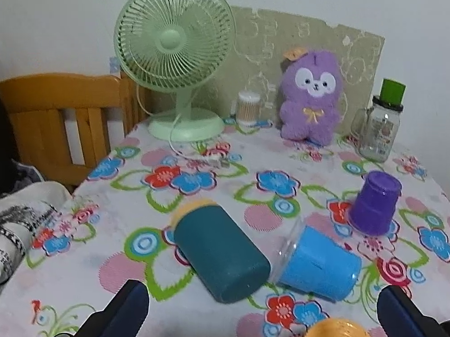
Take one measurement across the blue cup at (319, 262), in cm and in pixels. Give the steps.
Actual size ≈ 5.9 cm
Edge pixels: (304, 292), (332, 240)
Size in pixels = sqrt((332 - 304)^2 + (292 - 240)^2) = 59 px
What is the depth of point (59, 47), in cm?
53.2
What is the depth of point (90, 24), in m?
0.51
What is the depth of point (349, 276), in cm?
25.4
